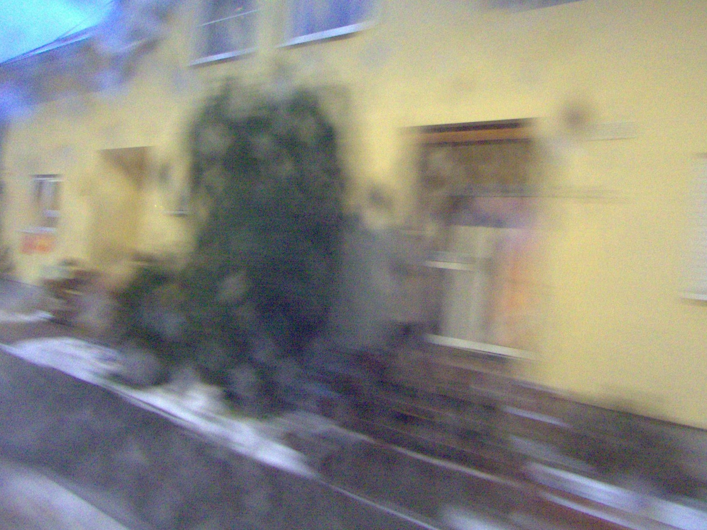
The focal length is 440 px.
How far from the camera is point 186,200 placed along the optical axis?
369 centimetres

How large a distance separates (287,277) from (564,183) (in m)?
2.72

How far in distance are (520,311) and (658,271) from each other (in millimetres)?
1814

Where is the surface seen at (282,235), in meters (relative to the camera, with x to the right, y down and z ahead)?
(-0.56, -0.22, 3.41)

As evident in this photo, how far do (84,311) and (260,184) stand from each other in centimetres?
284

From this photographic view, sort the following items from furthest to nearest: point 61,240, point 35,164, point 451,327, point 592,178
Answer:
point 35,164 → point 61,240 → point 451,327 → point 592,178

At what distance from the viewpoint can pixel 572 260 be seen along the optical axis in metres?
4.12

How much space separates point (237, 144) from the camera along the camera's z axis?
3.55 meters

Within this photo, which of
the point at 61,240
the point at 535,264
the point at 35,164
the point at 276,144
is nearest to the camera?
the point at 276,144

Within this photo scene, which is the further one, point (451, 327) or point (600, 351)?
point (451, 327)

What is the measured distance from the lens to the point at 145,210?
860 centimetres

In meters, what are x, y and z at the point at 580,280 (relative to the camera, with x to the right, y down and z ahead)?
(2.06, 0.14, 4.07)

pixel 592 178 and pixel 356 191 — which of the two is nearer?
pixel 356 191

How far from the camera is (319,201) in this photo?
353cm

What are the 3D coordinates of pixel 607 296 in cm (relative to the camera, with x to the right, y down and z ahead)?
(225, 27, 399)

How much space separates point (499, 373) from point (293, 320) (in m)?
2.65

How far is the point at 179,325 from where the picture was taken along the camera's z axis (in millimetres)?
4416

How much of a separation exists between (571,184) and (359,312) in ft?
8.11

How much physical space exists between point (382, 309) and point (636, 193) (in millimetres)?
2593

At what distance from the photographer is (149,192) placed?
6.98 metres

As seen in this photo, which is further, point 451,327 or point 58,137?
point 58,137

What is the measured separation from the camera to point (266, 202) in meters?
3.43

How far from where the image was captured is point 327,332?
143 inches
